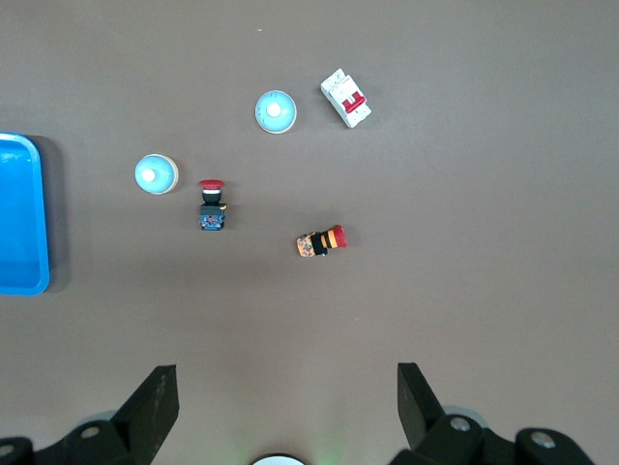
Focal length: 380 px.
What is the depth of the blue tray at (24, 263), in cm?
62.4
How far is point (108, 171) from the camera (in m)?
0.61
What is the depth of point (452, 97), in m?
0.58
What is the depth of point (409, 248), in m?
0.64
